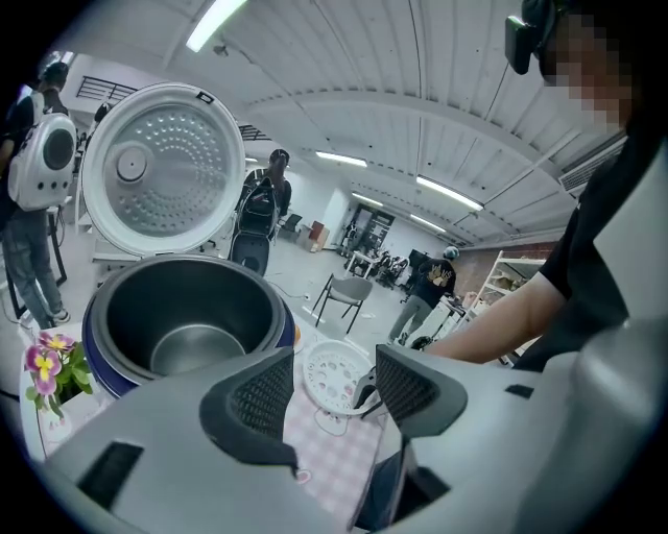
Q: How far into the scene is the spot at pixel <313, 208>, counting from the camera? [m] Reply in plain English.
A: The scene depth at the spot at pixel <313, 208> is 4.84 m.
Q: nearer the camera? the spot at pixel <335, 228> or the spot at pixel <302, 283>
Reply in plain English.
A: When the spot at pixel <335, 228> and the spot at pixel <302, 283> are compared by distance to the camera, the closer is the spot at pixel <302, 283>.
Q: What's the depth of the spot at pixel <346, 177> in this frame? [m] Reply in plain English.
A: The distance between the camera and the spot at pixel <346, 177> comes out to 4.64 m.
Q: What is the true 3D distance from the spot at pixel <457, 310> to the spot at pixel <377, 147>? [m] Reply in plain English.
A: The vector from the spot at pixel <457, 310> to the spot at pixel <377, 147> has a length of 3.57 m.
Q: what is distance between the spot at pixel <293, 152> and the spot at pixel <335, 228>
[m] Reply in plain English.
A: The distance from the spot at pixel <293, 152> to the spot at pixel <335, 228> is 2.63 m.
